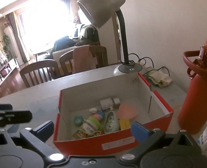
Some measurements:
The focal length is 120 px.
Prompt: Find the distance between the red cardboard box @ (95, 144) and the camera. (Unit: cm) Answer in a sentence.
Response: It's about 24.3cm away.

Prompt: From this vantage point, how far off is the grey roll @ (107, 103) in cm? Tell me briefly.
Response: 40.4cm, roughly.

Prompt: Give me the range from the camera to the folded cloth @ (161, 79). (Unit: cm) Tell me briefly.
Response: 52.9cm or so.

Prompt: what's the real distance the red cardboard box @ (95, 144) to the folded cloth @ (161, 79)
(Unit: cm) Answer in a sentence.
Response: I'd say 43.5cm.

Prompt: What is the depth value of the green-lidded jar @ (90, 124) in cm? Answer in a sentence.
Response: The camera is 31.6cm from the green-lidded jar @ (90, 124).

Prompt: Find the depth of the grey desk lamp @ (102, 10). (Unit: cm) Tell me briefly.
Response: 35.3cm, roughly.

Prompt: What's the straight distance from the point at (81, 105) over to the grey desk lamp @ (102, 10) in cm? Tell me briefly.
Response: About 34.4cm, straight-line.

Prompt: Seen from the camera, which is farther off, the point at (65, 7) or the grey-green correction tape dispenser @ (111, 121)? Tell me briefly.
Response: the point at (65, 7)

